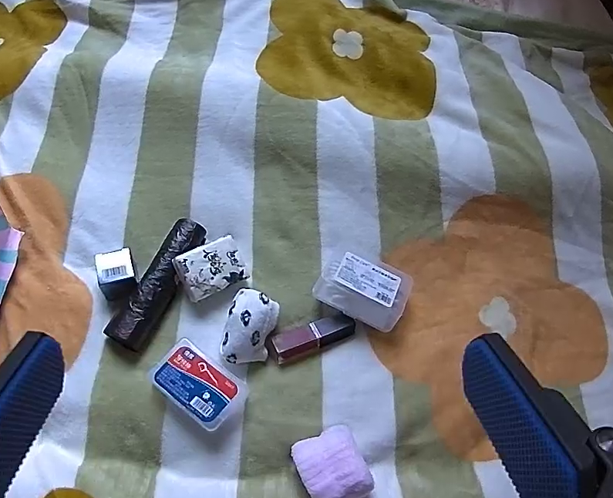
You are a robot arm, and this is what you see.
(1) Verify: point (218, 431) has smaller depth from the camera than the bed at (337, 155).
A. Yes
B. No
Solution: A
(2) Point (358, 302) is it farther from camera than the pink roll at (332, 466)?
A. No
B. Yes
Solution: B
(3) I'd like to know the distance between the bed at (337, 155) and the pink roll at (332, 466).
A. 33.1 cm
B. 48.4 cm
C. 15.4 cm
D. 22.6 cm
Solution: A
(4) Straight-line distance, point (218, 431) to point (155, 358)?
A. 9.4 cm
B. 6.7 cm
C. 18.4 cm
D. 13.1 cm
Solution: A
